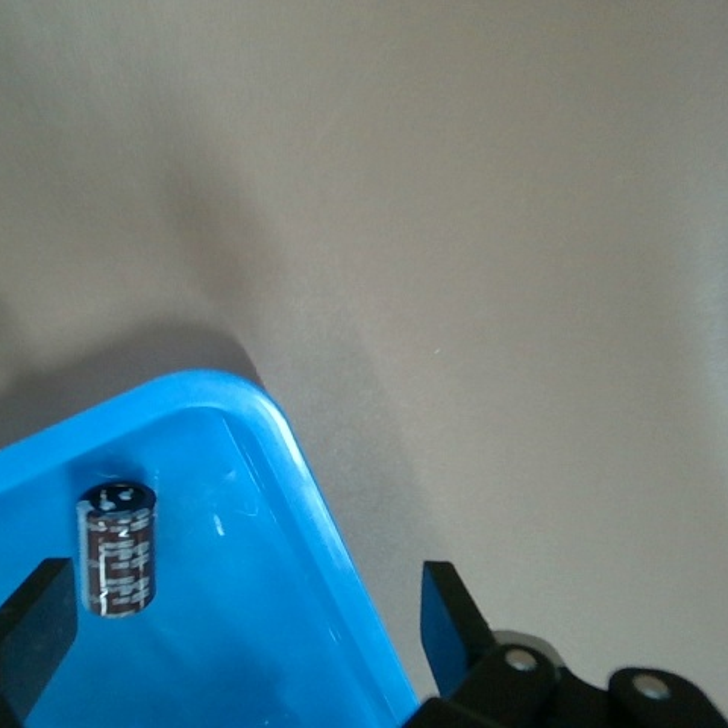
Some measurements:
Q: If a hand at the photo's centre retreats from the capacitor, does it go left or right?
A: Right
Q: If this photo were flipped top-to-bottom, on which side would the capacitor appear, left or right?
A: Left
